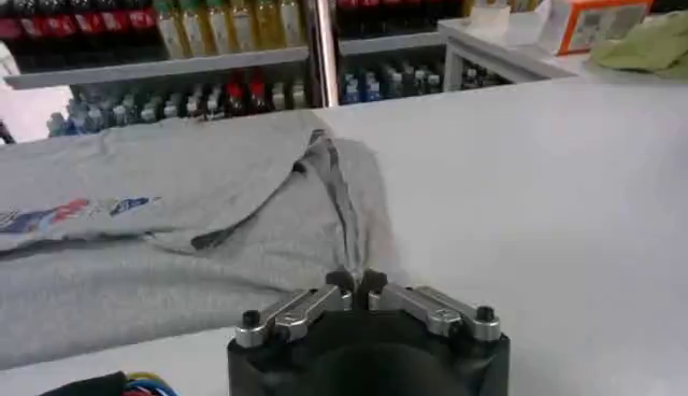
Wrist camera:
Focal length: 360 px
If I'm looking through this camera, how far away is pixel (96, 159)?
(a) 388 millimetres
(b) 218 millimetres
(a) 388 millimetres
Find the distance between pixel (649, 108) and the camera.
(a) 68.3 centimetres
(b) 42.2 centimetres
(b) 42.2 centimetres
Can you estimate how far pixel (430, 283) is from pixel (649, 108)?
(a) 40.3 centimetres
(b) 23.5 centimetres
(a) 40.3 centimetres
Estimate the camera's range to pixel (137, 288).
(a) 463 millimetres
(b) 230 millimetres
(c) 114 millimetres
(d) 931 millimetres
(b) 230 millimetres
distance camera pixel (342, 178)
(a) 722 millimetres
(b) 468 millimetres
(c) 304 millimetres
(c) 304 millimetres
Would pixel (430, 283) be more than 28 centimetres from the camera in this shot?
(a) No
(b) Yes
(a) No
